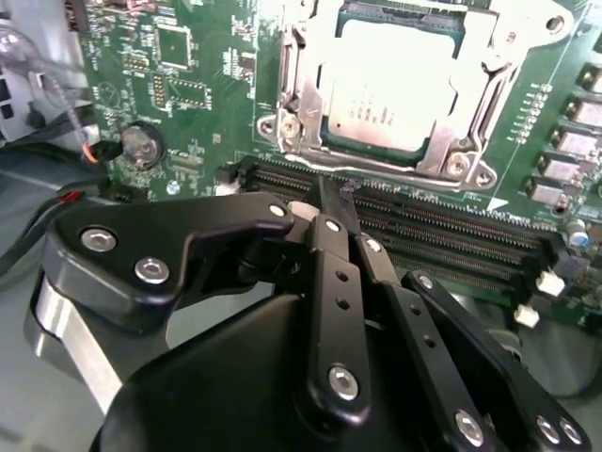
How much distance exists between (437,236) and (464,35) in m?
0.084

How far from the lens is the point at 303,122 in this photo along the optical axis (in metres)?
0.153

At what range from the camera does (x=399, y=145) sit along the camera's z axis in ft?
0.478

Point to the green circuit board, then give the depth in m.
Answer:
(189,56), 0.160 m

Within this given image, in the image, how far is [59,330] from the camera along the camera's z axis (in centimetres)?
7.2

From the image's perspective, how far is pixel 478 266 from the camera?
0.170 metres

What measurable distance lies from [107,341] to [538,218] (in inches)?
6.32

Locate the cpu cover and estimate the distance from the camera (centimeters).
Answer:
(303, 71), 14.2 centimeters

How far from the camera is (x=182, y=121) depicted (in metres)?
0.180

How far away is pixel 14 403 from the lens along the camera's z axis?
12.4 cm

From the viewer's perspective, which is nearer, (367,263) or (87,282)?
(87,282)

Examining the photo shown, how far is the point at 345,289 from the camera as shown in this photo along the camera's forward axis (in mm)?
88

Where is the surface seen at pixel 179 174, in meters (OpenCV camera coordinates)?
(-0.064, -0.026, 0.198)

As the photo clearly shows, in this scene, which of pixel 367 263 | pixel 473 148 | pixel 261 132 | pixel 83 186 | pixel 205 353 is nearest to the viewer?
pixel 205 353

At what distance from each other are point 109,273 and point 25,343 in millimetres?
111

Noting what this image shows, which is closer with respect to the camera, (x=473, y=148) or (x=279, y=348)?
(x=279, y=348)

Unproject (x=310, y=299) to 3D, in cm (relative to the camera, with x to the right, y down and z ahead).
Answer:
(0.2, 1.7, 8.2)

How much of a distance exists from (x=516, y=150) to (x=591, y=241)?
5.1cm

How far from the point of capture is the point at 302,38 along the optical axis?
13.6 cm
